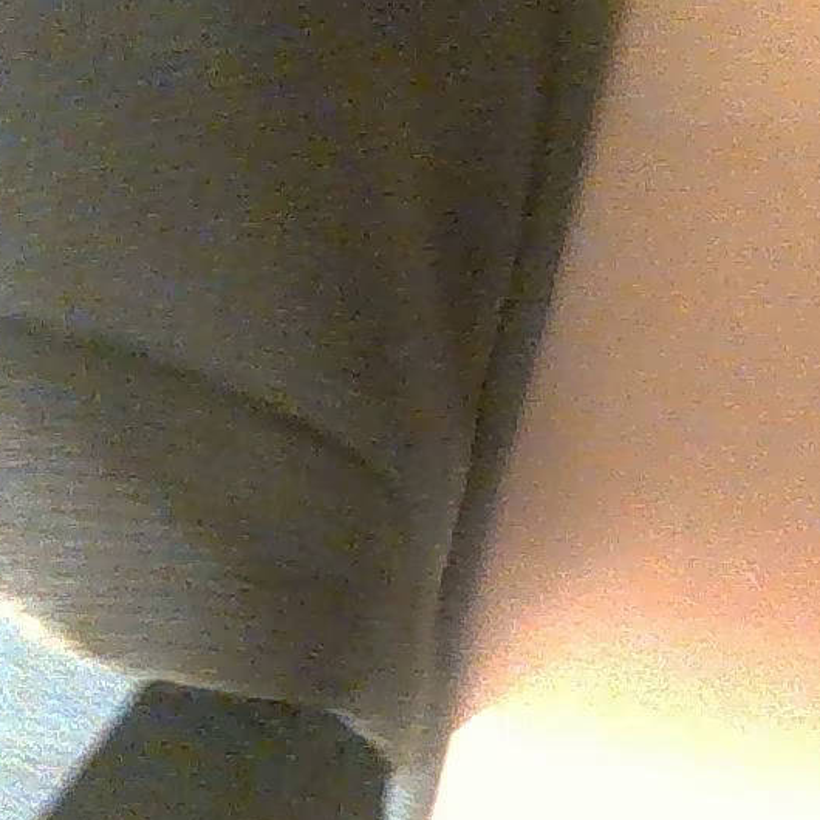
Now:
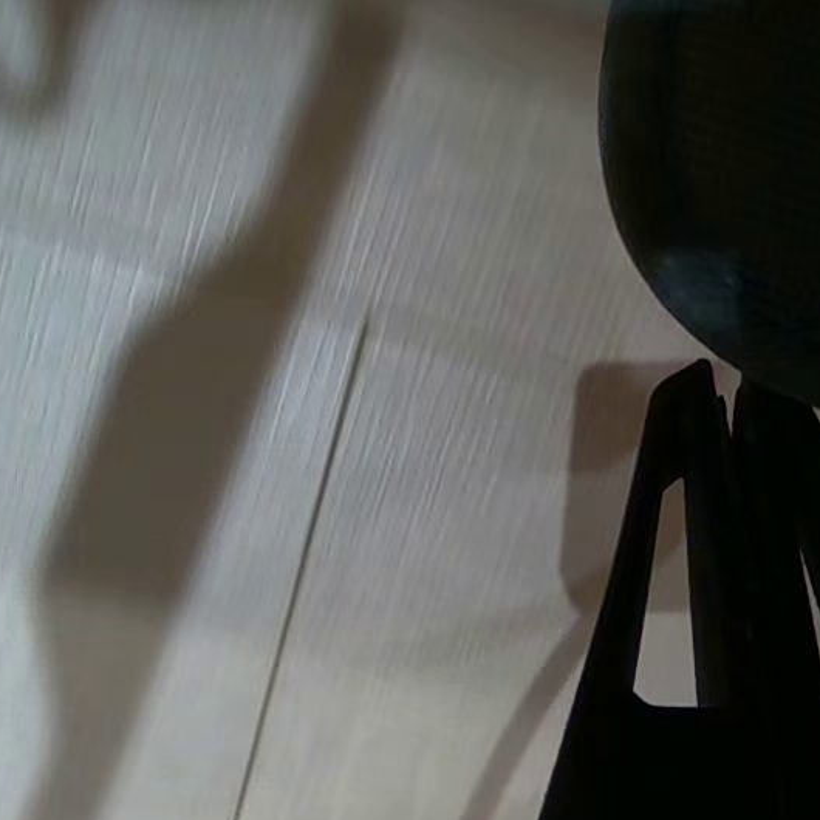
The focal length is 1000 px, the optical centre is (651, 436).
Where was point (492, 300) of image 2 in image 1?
out of view
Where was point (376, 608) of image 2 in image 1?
out of view
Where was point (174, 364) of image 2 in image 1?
out of view
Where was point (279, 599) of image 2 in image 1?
out of view
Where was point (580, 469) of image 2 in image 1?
out of view
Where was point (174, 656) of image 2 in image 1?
out of view
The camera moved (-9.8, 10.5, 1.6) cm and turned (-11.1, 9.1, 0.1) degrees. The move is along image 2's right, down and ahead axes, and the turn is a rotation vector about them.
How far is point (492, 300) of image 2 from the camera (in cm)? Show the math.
Same point in image 1: out of view, so can't triangulate
Estimated depth ≈ 18.7 cm
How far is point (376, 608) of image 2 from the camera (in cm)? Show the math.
Same point in image 1: out of view, so can't triangulate
Estimated depth ≈ 19.7 cm
